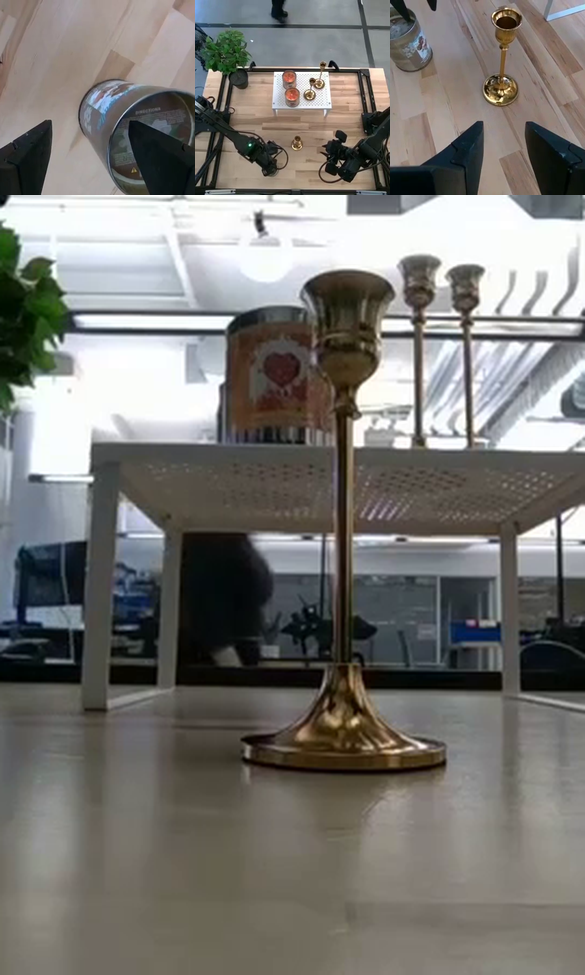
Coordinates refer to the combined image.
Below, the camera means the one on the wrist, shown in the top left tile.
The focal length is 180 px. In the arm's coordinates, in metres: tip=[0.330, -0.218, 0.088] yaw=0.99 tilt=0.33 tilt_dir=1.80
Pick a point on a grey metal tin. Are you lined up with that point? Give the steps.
Grey metal tin: pixel (116, 108)
Going straight down, the gripper lands at: (66, 109)
Gap right in the picture ≈ 0.016 m
Gap up in the picture ≈ 0.013 m
Picture right, in the arm's axes = (cos(yaw), sin(yaw)) = (cos(0.99), sin(0.99)) = (0.549, 0.836)
Picture up, in the arm's axes = (-sin(yaw), cos(yaw)) = (-0.836, 0.549)
Move = gap right · picture right + gap up · picture up = 0.016 · (0.549, 0.836) + 0.013 · (-0.836, 0.549) = (-0.002, 0.021) m
New position = tip + move = (0.330, -0.218) + (-0.002, 0.021) = (0.328, -0.197) m
Distance to move = √((-0.002)² + 0.021²) = 0.021 m
Lined up (within 0.02 m)? 0.021 ≥ 0.02, so no
